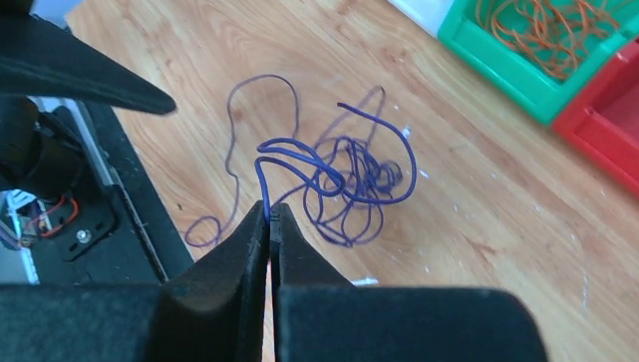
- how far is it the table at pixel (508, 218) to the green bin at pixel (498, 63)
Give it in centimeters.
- The distance is about 12.3 centimeters.
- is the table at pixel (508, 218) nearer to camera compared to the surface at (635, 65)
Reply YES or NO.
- NO
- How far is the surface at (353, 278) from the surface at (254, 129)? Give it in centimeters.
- 17.8 centimeters or so.
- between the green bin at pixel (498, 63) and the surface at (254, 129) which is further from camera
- Looks like the surface at (254, 129).
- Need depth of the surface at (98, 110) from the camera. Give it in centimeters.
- Maybe 51.0 centimeters.
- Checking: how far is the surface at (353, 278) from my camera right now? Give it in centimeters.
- Looks like 35.8 centimeters.
